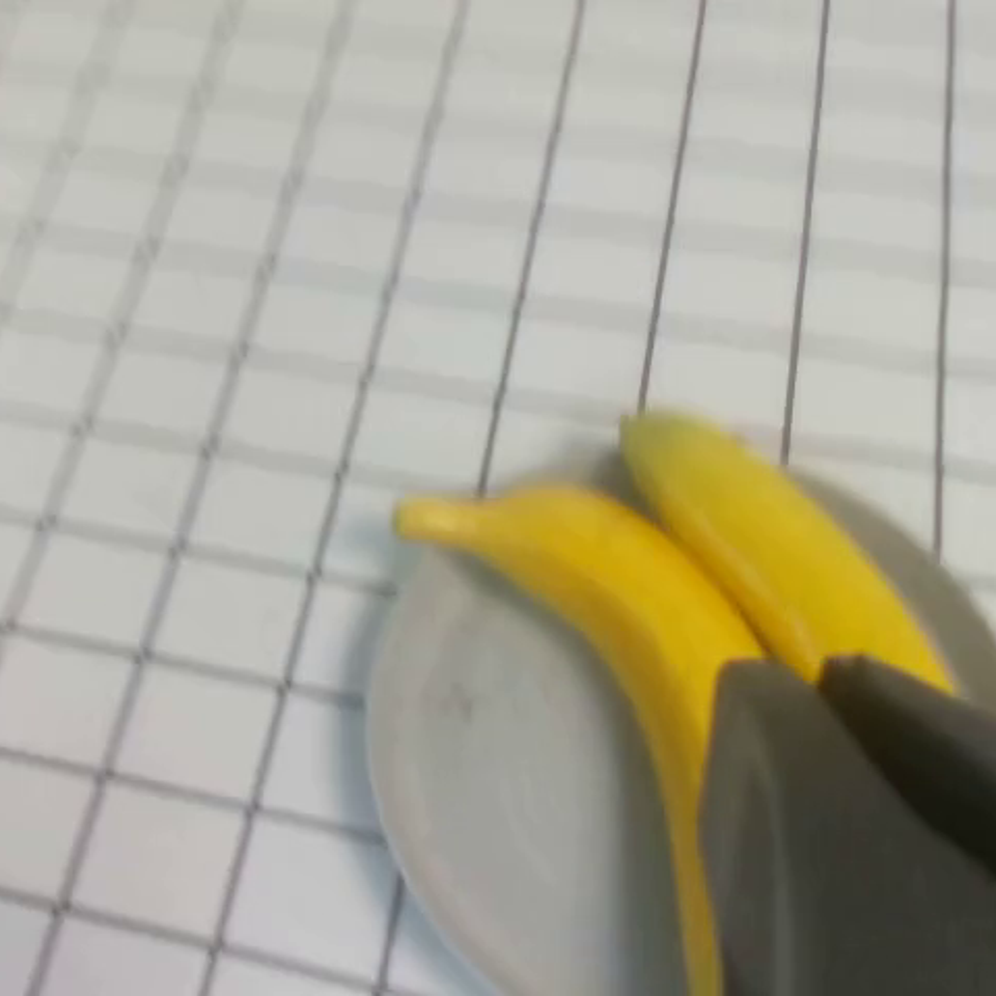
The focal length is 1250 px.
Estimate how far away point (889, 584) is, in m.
0.40
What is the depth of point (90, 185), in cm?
52.6
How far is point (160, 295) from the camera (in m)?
0.49
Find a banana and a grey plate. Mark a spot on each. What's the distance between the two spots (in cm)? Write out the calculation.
Banana: pixel (797, 575), depth: about 35.6 cm
Grey plate: pixel (511, 768), depth: about 38.6 cm
Offset in the image plane: about 9.7 cm
Depth offset = 38.6 - 35.6 = 3.0 cm
Straight-line distance = sqrt(offset in the image plane^2 + depth offset^2) = sqrt(9.7^2 + 3.0^2) = 10.2 cm
